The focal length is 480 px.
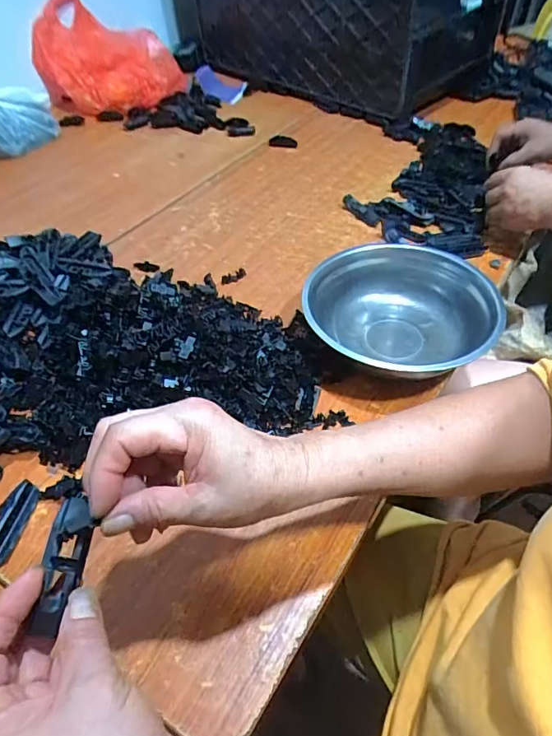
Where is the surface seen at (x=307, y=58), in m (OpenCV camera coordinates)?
(0.070, -0.676, 1.076)

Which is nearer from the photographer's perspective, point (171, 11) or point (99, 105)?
point (99, 105)

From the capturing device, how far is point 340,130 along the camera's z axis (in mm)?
989

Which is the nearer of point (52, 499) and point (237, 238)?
point (52, 499)

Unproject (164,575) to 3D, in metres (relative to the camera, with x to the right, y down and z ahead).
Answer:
(-0.086, 0.162, 0.367)

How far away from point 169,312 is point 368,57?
81.8 centimetres

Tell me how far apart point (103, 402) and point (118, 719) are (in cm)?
29.8

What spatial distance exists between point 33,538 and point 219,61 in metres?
1.285

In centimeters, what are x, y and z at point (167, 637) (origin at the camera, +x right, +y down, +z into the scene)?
(-7.8, 19.4, 33.7)

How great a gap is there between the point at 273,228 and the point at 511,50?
0.965 metres

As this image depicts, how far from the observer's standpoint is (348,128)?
987 millimetres

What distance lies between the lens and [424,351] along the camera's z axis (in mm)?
531

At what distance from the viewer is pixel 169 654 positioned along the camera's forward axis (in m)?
0.328

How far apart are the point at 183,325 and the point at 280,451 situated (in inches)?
8.90

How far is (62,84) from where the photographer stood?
3.494ft

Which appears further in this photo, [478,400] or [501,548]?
[501,548]

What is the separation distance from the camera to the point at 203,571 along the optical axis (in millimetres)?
368

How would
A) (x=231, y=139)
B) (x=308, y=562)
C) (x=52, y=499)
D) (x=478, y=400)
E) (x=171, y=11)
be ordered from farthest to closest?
(x=171, y=11) → (x=231, y=139) → (x=52, y=499) → (x=308, y=562) → (x=478, y=400)

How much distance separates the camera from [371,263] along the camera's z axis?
57.2cm

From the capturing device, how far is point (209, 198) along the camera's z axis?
79.4cm

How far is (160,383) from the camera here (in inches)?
17.79

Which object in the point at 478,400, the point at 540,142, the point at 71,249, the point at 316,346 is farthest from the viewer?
the point at 540,142

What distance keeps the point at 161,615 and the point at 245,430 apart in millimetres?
175
